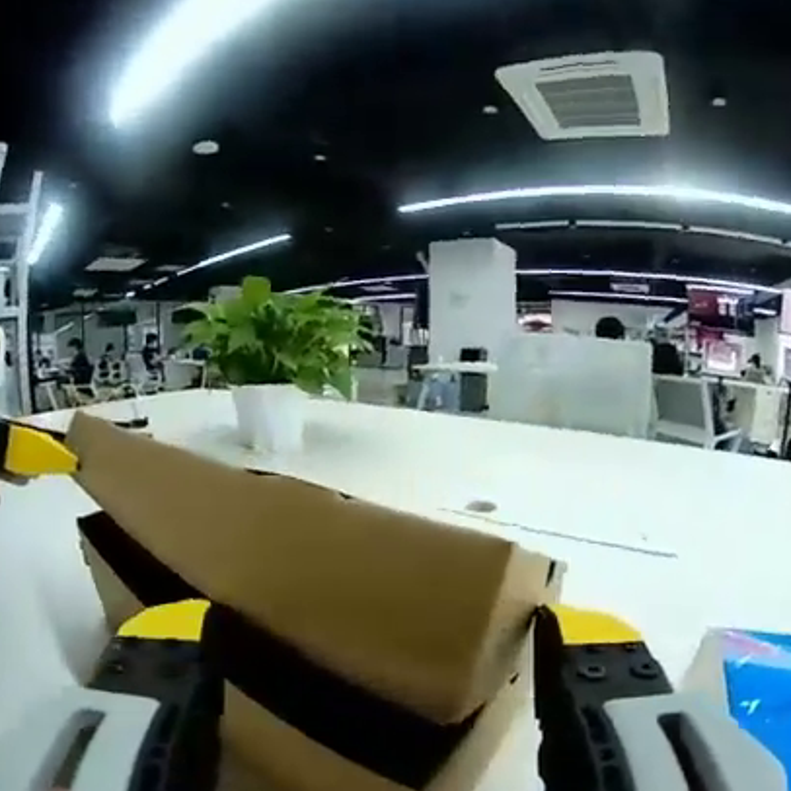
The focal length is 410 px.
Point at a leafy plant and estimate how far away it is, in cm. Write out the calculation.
Pixel: (265, 338)
Opposite edges: (270, 383), (280, 294)
Apparent size = √((280 - 270)² + (383 - 294)²) = 90 px
True size ≈ 16.9 cm
Depth = focal length · true size / apparent size = 410 · 16.9 / 90 = 77.0 cm
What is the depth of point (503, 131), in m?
2.33
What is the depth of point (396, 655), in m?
0.07
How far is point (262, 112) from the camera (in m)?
2.22
